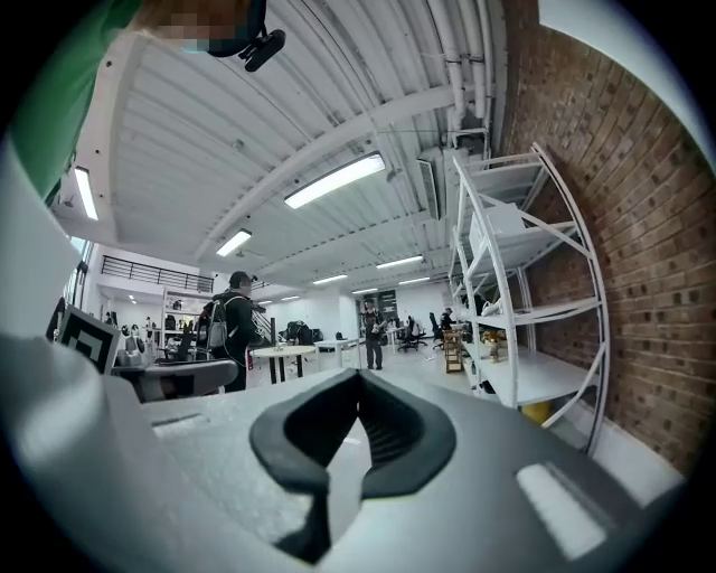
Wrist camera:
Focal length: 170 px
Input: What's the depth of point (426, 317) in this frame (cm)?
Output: 503 centimetres.
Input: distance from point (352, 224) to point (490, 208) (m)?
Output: 2.50 metres.
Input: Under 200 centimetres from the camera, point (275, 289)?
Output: No.
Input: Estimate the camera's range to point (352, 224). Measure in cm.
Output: 307 centimetres.
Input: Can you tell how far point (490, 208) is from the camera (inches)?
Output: 34 inches.
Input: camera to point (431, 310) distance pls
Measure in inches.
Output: 198 inches.
